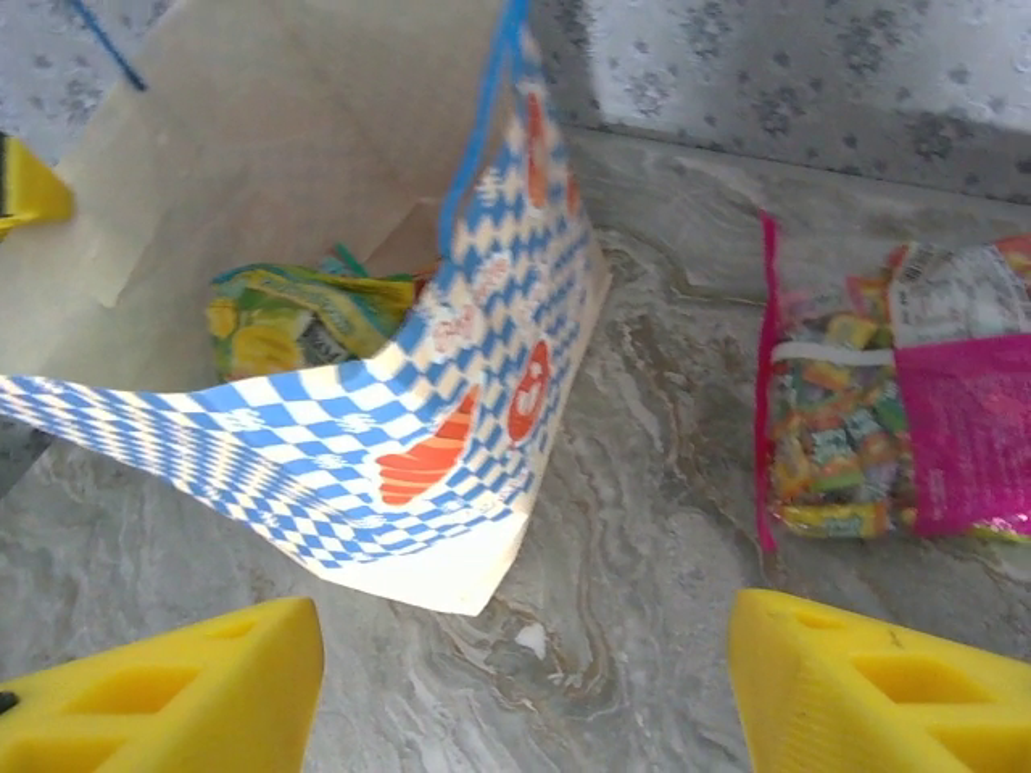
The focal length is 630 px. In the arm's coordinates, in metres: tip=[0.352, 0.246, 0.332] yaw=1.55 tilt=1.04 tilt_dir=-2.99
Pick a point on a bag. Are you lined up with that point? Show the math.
Bag: at (893, 417)
Spot straight below the gripper: (683, 746)
Error right in the image ≈ 0.142 m
Error up in the image ≈ 0.151 m
Image right, in the arm's axes = (cos(yaw), sin(yaw)) = (cos(1.55), sin(1.55)) = (0.021, 1.000)
Image up, in the arm's axes = (-sin(yaw), cos(yaw)) = (-1.000, 0.021)
Move = error right × image right + error up × image up = 0.142 × (0.021, 1.000) + 0.151 × (-1.000, 0.021) = (-0.148, 0.145) m
New position = tip + move = (0.352, 0.246) + (-0.148, 0.145) = (0.204, 0.391) m
Length of the move = √((-0.148)² + 0.145²) = 0.207 m
Lined up (within 0.02 m)? 0.207 ≥ 0.02, so no
